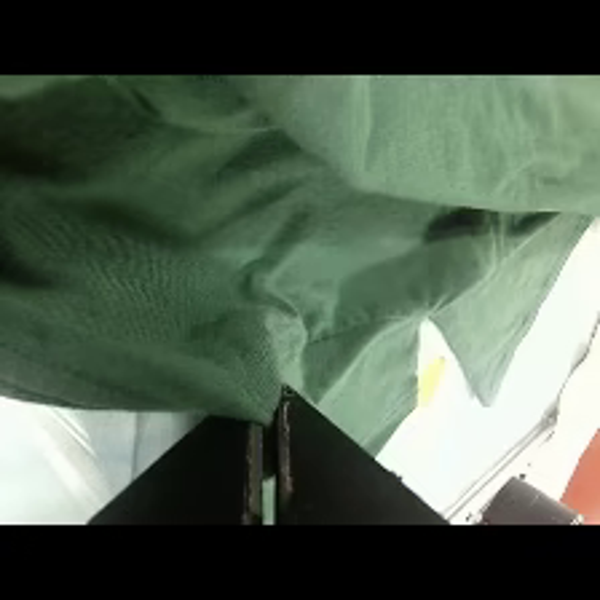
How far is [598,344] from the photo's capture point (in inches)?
27.74
